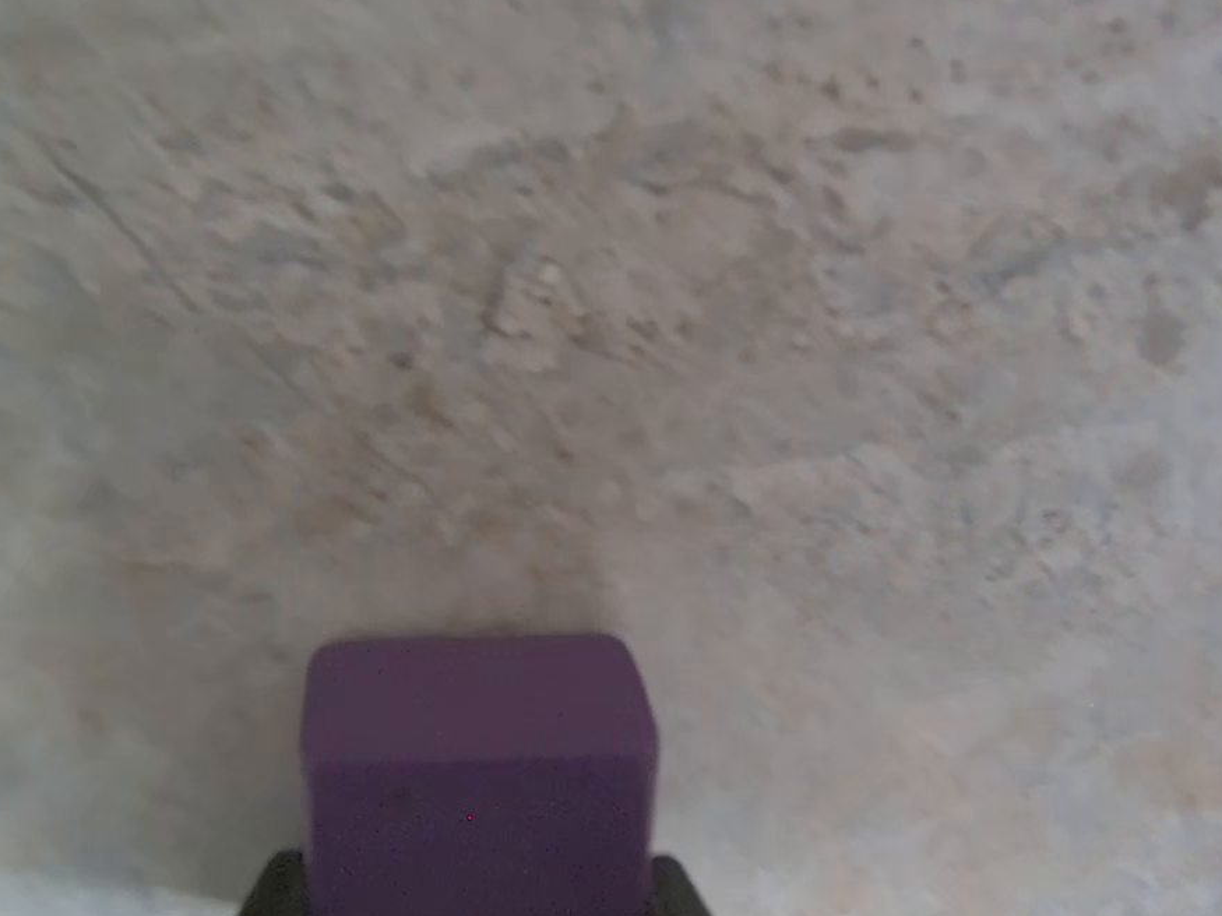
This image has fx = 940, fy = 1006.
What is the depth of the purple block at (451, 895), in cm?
7.5
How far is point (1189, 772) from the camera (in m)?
0.10
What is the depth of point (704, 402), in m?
0.08
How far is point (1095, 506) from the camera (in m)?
0.09
